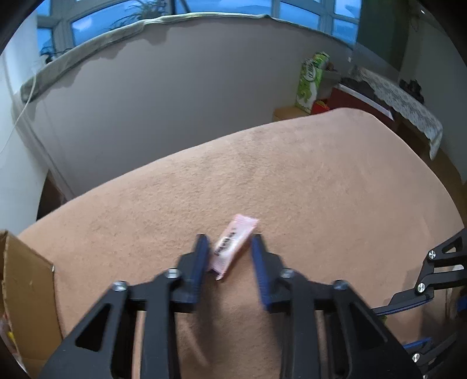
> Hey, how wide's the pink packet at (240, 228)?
Roughly 1.5 cm.
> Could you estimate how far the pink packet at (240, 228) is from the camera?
About 12.4 cm.
